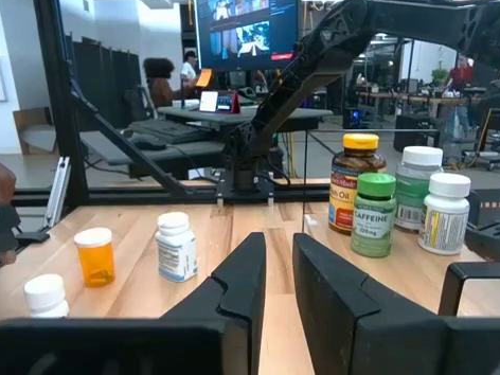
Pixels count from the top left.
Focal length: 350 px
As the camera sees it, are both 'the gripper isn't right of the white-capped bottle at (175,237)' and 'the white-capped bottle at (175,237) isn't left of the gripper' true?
No.
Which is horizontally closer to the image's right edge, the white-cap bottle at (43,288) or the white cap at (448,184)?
The white cap.
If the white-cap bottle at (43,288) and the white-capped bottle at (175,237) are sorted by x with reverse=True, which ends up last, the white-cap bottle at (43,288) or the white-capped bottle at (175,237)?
The white-cap bottle.
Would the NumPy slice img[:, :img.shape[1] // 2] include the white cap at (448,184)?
No.
